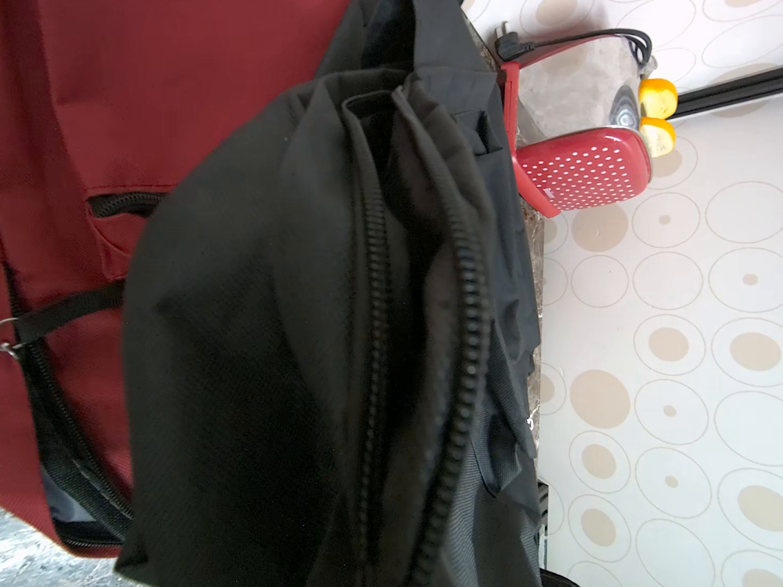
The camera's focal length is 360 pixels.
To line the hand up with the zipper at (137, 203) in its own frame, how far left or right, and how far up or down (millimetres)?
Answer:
It's 110 mm to the left and 39 mm up in the gripper's frame.
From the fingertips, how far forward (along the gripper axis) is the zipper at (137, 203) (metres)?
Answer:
0.095 m forward.
